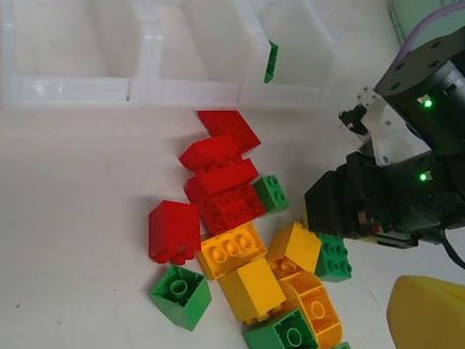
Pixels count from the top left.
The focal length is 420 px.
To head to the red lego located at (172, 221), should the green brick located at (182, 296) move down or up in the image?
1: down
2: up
2
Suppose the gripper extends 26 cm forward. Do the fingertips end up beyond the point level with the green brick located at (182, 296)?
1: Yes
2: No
1
